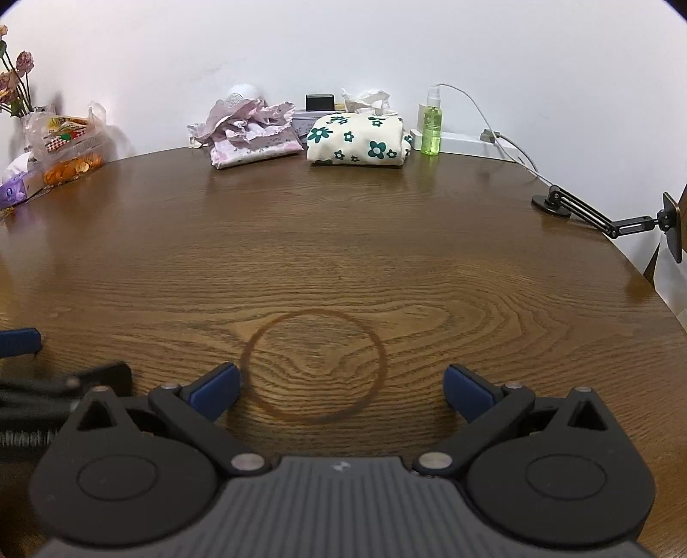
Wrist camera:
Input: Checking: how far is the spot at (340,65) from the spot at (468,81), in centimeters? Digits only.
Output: 25.3
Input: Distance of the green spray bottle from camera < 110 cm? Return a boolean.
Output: true
